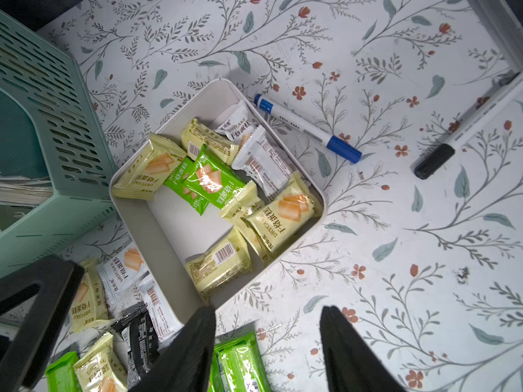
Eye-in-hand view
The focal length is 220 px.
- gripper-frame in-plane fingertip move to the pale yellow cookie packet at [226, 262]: Left: 0.052 meters, then down: 0.091 meters
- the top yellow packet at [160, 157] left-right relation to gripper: Left
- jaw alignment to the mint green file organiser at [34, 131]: Left: 0.265 meters, then up: 0.035 meters
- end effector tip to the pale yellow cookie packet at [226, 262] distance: 0.166 meters
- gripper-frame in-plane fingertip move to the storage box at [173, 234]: Left: 0.128 meters, then down: 0.087 meters
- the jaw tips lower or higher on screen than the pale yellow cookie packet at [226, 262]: Lower
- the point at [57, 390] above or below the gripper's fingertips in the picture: Below
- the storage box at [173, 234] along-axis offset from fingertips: 0.170 meters
